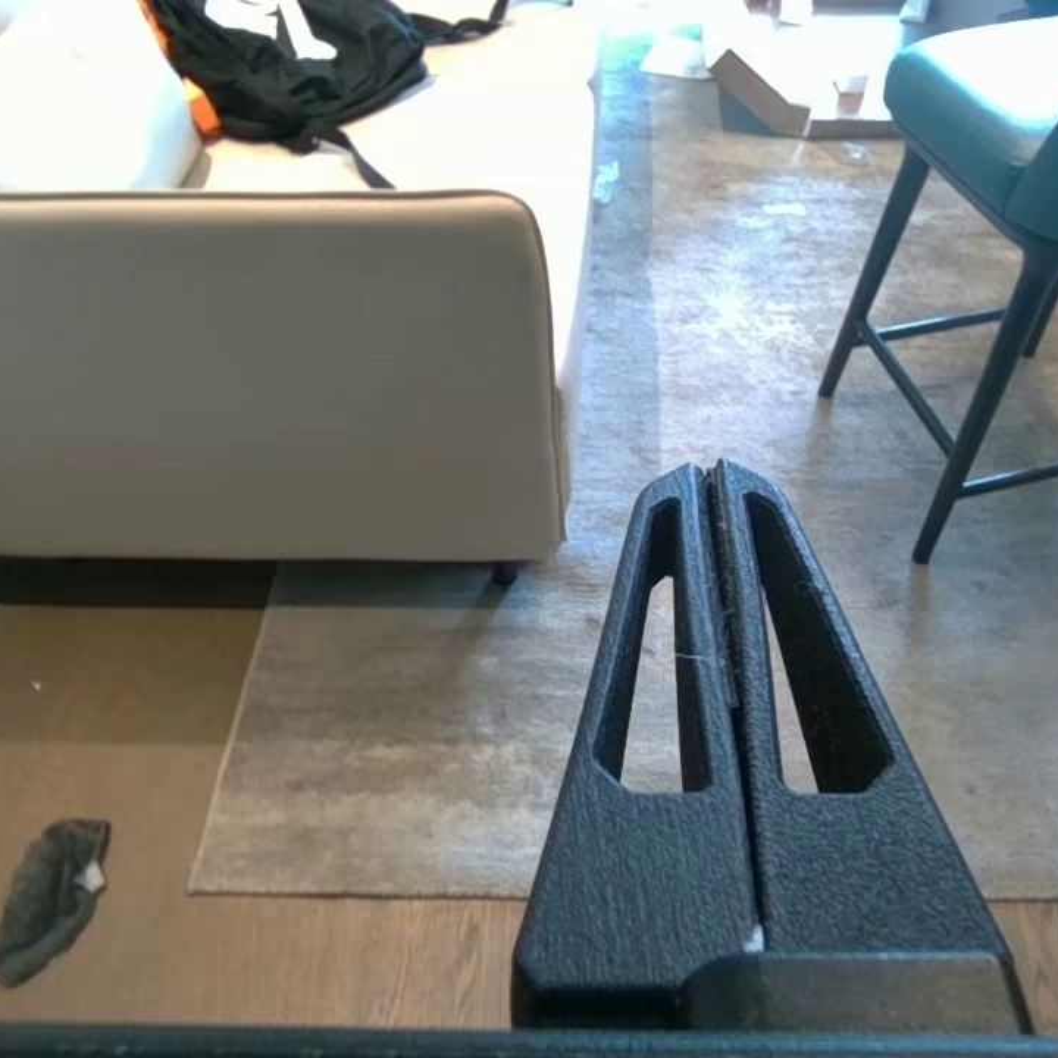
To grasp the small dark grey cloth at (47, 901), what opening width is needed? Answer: 108 millimetres
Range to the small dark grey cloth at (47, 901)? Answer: 1095 millimetres
